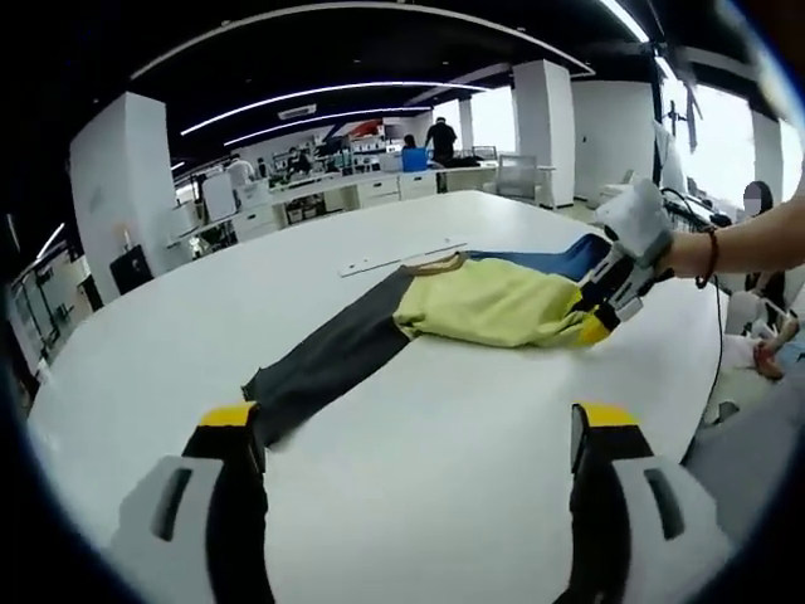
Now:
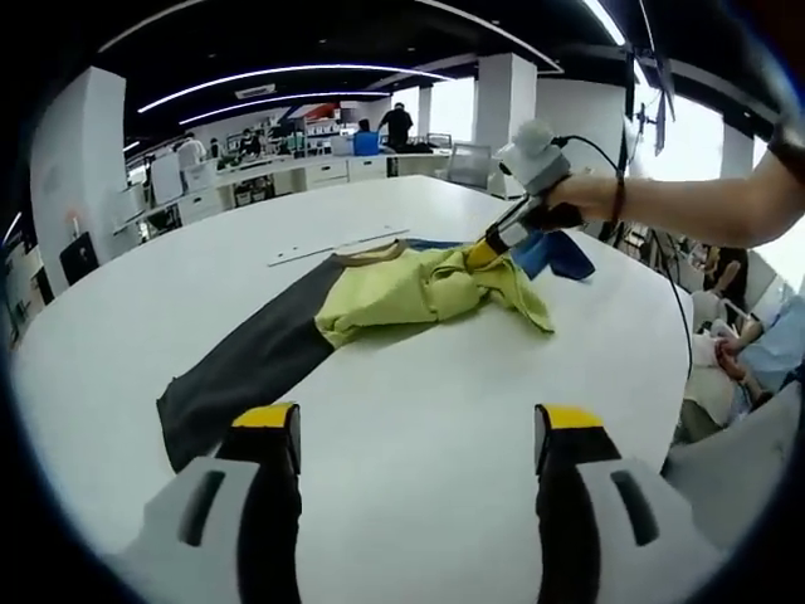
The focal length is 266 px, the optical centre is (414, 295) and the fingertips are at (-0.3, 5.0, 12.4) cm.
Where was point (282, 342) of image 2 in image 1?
[362, 339]
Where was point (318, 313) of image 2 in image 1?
[395, 314]
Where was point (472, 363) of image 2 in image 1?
[528, 360]
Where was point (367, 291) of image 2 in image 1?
[435, 297]
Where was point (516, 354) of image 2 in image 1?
[565, 354]
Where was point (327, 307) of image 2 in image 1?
[402, 309]
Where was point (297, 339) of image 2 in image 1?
[374, 337]
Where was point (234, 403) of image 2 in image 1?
[323, 388]
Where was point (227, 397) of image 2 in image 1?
[317, 383]
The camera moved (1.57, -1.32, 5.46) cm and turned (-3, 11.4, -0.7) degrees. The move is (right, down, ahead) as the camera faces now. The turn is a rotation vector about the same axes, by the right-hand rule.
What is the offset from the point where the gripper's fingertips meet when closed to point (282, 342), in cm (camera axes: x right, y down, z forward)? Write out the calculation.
In image 1: (362, 339)
Lens distortion: too large to triangulate
Estimated depth: about 25.9 cm
Right of the camera: about -14.3 cm
Down from the camera: about 5.1 cm
From the fingertips = (right, down, depth) - fingertips = (-14.3, 5.1, 25.9) - (-0.3, 5.0, 12.4) = (-14.0, 0.1, 13.5) cm
Is that point where the fingertips would close? no
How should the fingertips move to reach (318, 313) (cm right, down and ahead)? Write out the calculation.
In image 1: (395, 314)
Lens distortion: too large to triangulate
Estimated depth: about 28.5 cm
Right of the camera: about -10.7 cm
Down from the camera: about 2.1 cm
From the fingertips = (right, down, depth) - fingertips = (-10.7, 2.1, 28.5) - (-0.3, 5.0, 12.4) = (-10.4, -2.9, 16.1) cm
Is that point where the fingertips would close? no
